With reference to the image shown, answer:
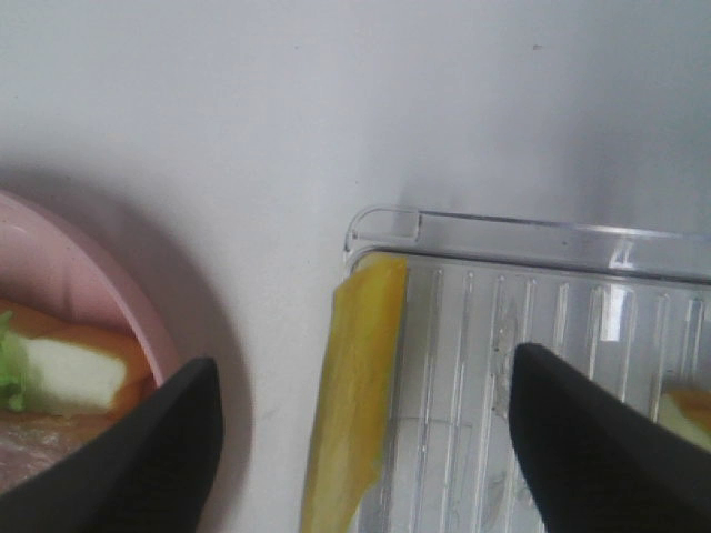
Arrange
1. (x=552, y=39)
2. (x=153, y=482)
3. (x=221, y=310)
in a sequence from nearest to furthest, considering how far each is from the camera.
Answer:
(x=153, y=482), (x=552, y=39), (x=221, y=310)

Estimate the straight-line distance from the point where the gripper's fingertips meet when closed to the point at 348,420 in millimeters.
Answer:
48

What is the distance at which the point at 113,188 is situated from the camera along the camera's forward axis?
8.51 inches

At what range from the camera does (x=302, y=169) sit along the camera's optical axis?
0.205 metres

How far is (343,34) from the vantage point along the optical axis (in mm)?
201

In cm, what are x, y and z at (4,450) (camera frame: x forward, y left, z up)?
(19.2, 12.0, -7.0)

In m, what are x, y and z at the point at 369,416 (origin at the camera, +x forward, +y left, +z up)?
(0.182, -0.004, -0.056)

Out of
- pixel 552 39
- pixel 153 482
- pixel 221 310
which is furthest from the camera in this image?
pixel 221 310

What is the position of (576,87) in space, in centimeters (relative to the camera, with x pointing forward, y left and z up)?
(19.1, -7.5, 5.4)

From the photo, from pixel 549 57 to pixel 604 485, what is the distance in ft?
0.496

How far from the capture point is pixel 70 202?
21.9 cm

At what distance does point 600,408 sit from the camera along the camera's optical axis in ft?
0.297

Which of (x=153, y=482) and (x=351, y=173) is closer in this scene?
(x=153, y=482)

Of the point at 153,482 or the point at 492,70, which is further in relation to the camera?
the point at 492,70

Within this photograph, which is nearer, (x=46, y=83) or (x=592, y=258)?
(x=592, y=258)

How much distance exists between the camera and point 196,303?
21.3 centimetres

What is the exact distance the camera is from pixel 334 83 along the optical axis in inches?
7.97

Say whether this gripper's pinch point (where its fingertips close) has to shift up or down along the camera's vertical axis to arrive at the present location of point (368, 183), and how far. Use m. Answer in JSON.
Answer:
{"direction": "up", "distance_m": 0.054}

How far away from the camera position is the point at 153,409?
0.093m

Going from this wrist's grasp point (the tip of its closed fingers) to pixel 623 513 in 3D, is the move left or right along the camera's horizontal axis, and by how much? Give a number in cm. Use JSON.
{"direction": "right", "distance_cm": 3.6}

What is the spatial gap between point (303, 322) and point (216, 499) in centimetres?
7.7

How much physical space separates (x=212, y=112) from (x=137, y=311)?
78 mm

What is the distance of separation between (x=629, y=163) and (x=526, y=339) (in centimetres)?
6.9

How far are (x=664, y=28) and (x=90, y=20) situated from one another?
206 millimetres

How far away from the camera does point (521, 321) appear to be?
19.6 centimetres

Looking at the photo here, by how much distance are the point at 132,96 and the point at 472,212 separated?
13.5 cm

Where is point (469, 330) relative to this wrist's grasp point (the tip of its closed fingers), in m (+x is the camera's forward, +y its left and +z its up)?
(0.078, -0.040, 0.001)
